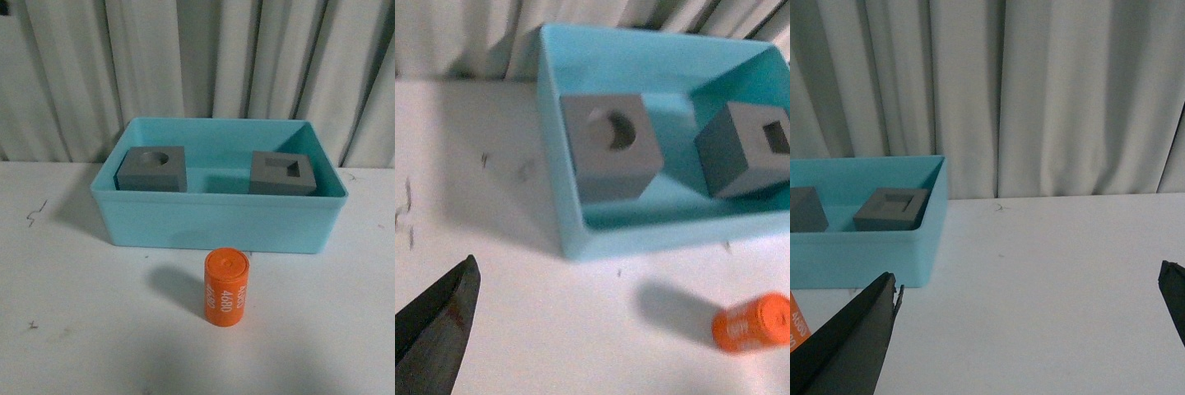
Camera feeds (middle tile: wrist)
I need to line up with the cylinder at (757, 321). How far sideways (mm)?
Right by 133 millimetres
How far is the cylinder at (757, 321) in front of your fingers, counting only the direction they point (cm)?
~16.1 centimetres
